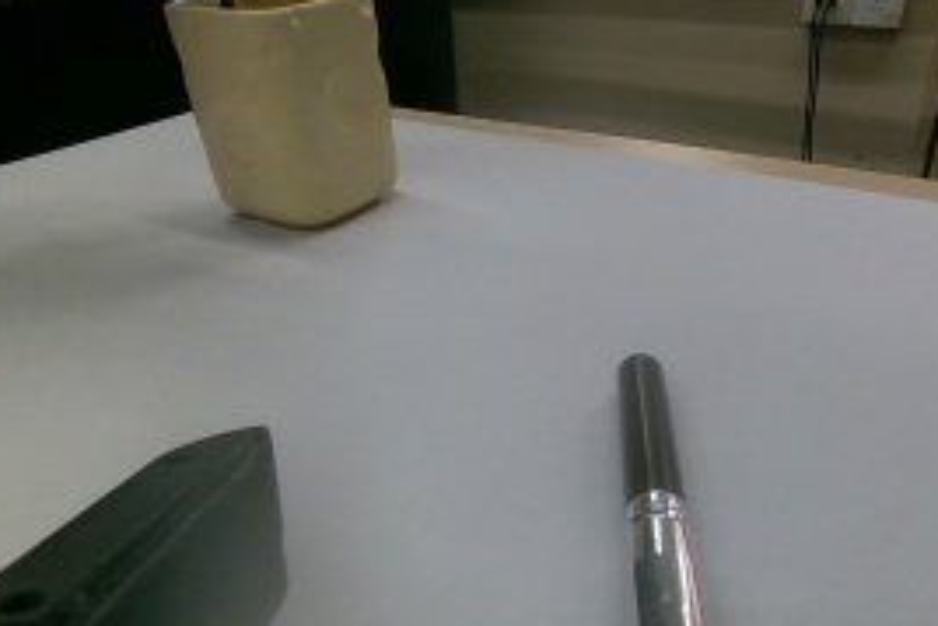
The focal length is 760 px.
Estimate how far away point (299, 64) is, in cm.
36.2
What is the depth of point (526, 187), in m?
0.456
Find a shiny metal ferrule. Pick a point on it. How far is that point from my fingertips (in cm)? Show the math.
Where the fingertips would meet: at (639, 445), depth ≈ 11.2 cm
Shiny metal ferrule: at (670, 620), depth ≈ 17.2 cm
Ahead = object depth − fingertip depth = 17.2 − 11.2 = 6.0 cm
Right of the fingertips ≈ 1.2 cm
Down from the fingertips ≈ 4.3 cm
Straight-line distance = √(ahead² + right² + down²) = √(6.0² + 1.2² + 4.3²) = 7.5 cm
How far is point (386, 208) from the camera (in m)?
0.435
